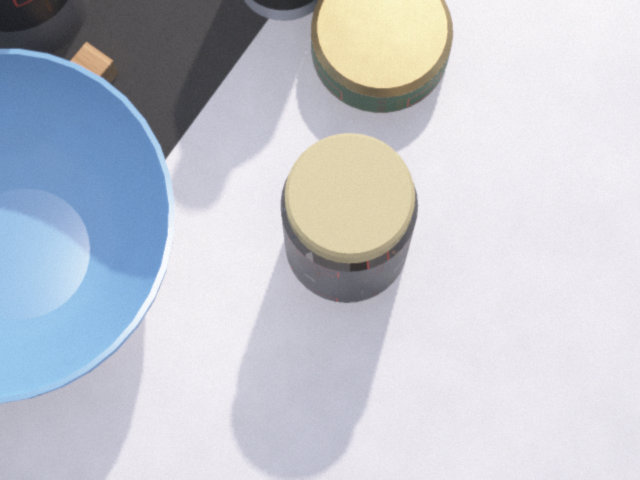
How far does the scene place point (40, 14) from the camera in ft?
2.376

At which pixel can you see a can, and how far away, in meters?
[381, 50], 0.736 meters

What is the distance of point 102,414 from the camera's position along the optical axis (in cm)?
71.7

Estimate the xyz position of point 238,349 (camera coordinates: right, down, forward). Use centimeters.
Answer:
(-4.7, 6.4, 72.7)

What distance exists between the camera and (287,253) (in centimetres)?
71.1

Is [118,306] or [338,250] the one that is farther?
[118,306]

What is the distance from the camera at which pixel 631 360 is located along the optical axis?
72.4 cm

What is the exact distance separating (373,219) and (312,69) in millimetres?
167

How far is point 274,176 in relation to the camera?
2.471 feet

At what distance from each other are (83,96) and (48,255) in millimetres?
98

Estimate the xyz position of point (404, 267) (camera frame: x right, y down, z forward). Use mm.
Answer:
(50, 16, 739)

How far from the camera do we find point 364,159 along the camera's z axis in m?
0.645

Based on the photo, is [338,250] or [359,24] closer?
[338,250]

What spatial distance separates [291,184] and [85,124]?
15.3 centimetres

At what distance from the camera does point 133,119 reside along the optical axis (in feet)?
2.254

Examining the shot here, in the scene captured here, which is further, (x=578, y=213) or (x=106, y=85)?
(x=578, y=213)

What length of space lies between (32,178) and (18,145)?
2.1cm

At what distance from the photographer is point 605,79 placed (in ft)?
2.520
